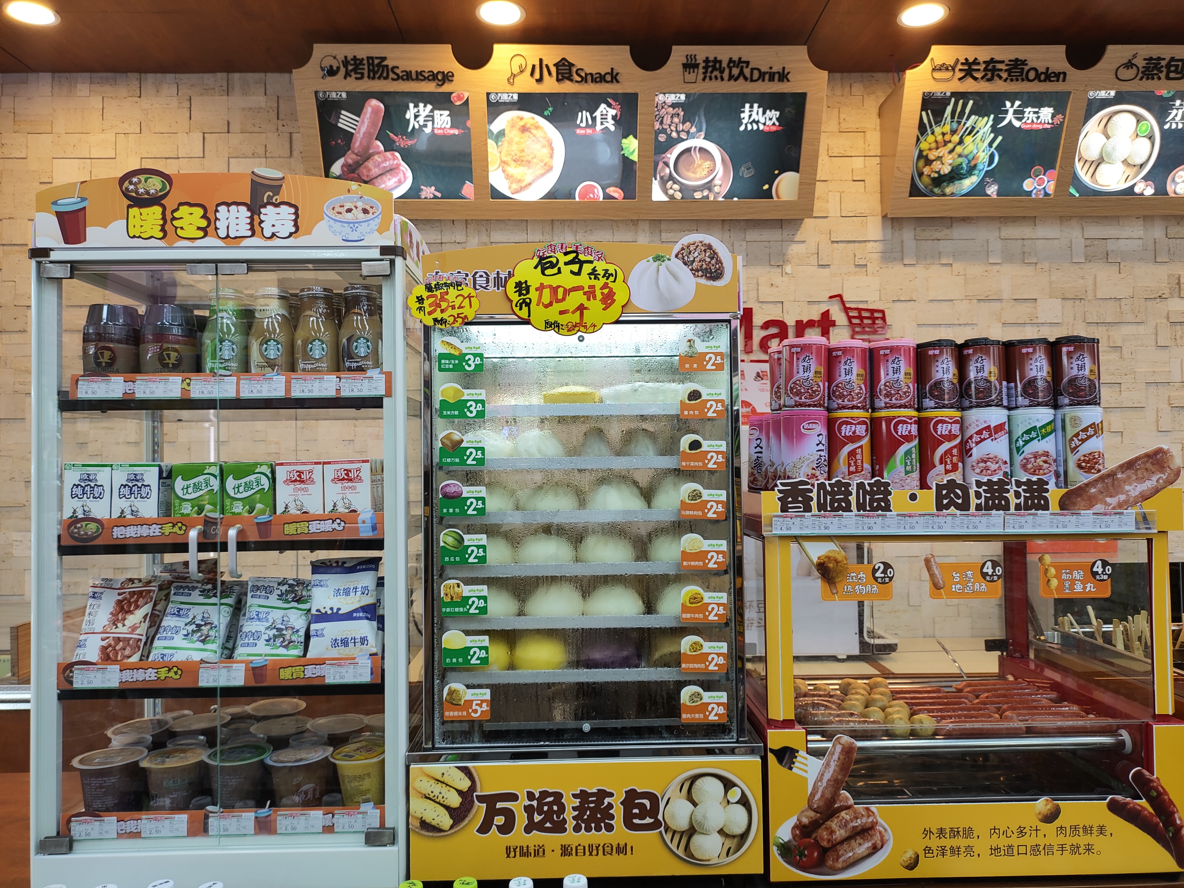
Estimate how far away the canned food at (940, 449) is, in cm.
125.7
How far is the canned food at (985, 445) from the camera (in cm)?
128.5
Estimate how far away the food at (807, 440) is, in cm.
125.2
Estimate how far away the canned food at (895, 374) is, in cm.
128.3
